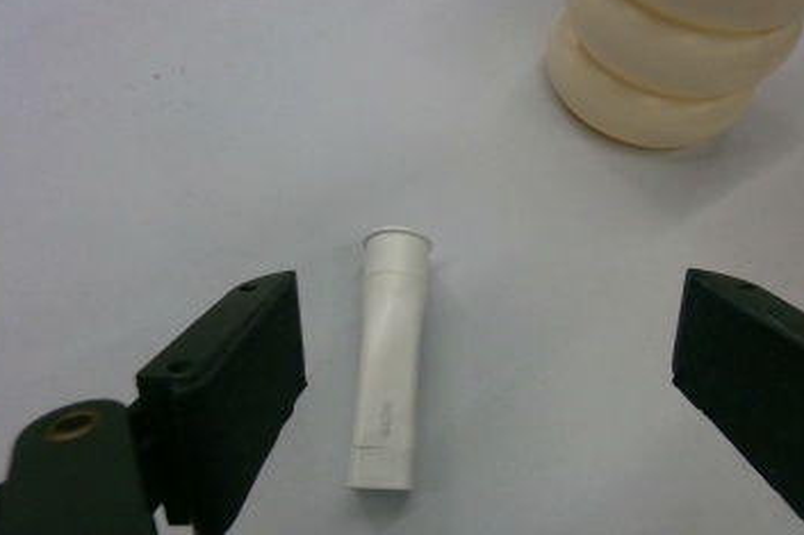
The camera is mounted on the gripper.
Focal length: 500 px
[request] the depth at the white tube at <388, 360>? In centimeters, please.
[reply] 17 centimeters
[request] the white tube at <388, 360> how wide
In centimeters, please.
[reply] 2 centimeters
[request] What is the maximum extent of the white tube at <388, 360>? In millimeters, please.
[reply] 89 millimeters
